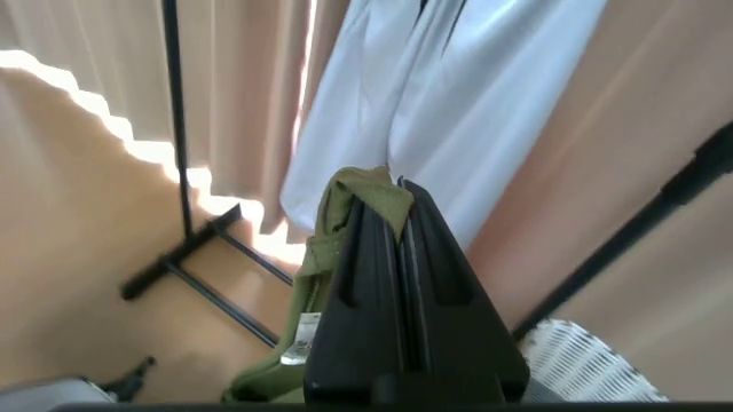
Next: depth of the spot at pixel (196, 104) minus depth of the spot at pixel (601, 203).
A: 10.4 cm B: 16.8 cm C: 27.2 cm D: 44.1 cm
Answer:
C: 27.2 cm
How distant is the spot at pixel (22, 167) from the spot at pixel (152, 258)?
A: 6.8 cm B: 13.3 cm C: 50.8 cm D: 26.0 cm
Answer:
C: 50.8 cm
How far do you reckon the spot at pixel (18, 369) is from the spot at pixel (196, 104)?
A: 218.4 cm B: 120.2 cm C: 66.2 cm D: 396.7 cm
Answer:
C: 66.2 cm
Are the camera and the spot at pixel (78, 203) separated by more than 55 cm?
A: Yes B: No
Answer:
A: Yes
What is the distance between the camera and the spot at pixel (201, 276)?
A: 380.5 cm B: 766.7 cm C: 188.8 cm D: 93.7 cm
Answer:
D: 93.7 cm
